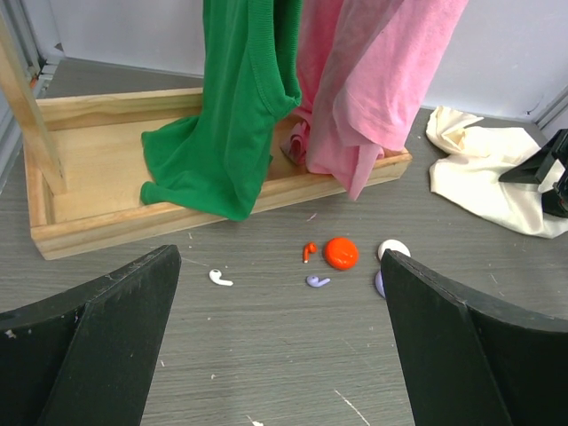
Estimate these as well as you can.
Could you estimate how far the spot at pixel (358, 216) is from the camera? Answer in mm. 565 millimeters
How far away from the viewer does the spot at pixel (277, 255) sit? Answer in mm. 488 millimeters
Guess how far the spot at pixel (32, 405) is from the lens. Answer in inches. 2.6 inches
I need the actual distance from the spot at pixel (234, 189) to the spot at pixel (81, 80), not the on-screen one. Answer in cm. 40.4 centimeters
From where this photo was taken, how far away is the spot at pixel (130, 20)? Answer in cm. 61.4 centimeters
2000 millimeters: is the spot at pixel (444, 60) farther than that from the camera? No
